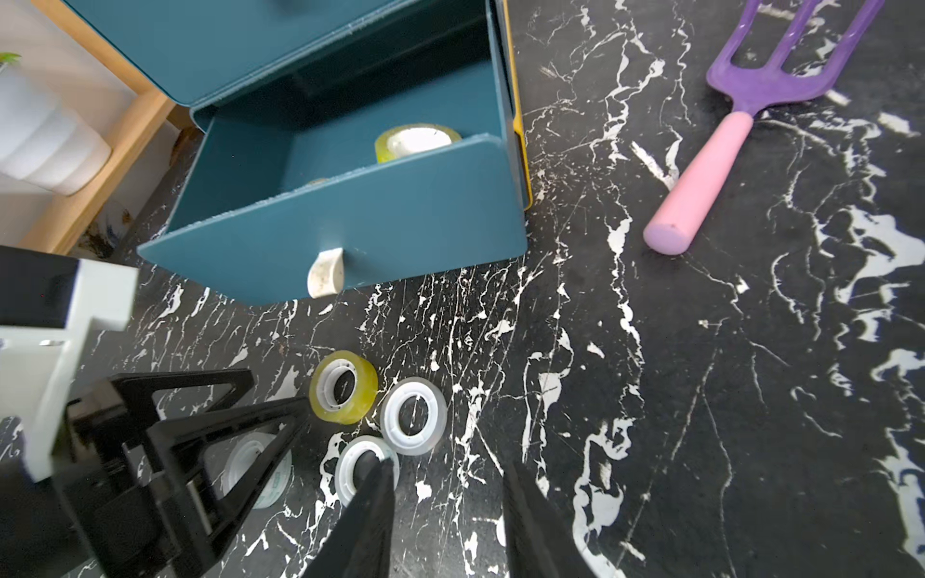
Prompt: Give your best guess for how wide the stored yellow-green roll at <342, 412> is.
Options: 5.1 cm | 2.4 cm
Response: 5.1 cm

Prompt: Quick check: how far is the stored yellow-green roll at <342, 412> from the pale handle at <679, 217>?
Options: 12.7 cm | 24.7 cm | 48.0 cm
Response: 24.7 cm

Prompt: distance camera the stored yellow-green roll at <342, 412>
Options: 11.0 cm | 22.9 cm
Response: 22.9 cm

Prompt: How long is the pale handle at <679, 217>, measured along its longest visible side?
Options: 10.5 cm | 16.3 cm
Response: 10.5 cm

